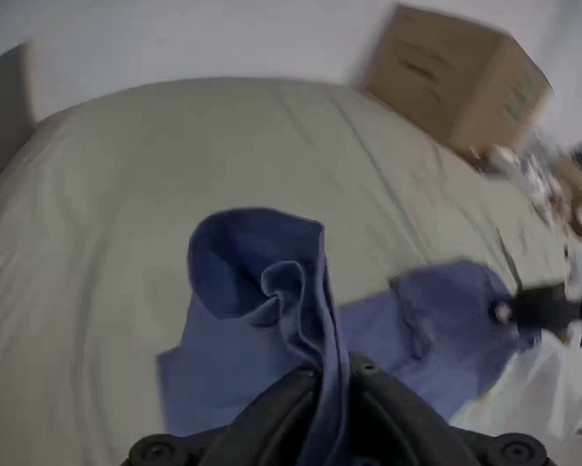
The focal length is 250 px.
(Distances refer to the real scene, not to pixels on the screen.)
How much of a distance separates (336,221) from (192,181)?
0.247 m

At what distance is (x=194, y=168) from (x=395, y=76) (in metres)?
0.947

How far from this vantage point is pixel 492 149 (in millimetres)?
786

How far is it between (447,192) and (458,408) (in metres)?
0.481

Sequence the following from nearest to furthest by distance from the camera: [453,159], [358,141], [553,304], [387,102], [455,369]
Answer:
[553,304] → [455,369] → [358,141] → [453,159] → [387,102]

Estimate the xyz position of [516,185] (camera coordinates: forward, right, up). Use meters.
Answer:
(0.690, 0.872, 0.213)

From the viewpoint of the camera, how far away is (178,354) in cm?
21.5

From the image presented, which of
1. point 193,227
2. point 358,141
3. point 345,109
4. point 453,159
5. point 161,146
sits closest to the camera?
point 193,227

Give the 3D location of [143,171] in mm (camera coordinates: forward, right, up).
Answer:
(408, -275, 115)

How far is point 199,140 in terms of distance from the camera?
500mm

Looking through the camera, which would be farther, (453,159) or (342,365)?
(453,159)

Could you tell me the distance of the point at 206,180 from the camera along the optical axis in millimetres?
405

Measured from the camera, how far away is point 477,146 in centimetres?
75.9

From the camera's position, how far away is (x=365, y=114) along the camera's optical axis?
79.4 cm

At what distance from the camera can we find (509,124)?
27.29 inches

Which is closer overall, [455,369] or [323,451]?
[323,451]

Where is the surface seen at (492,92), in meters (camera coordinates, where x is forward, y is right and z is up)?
(0.558, 0.643, 0.505)

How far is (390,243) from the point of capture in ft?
1.170

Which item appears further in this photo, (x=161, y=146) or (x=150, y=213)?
(x=161, y=146)

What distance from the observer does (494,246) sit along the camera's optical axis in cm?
39.1

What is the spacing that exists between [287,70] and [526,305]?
3.701ft

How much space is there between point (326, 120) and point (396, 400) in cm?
72.6

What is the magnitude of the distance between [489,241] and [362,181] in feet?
0.992
